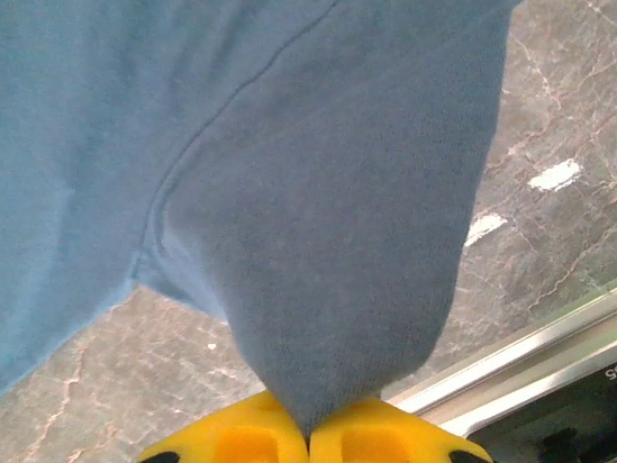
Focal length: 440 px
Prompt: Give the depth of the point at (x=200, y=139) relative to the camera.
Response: approx. 19.1 cm

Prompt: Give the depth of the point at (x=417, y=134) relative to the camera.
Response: approx. 17.0 cm

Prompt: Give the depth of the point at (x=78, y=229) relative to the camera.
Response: approx. 21.5 cm

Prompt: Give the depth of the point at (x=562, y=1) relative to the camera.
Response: approx. 15.4 cm

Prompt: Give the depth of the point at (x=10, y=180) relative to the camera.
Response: approx. 21.4 cm

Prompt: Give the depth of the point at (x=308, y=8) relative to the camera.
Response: approx. 16.7 cm

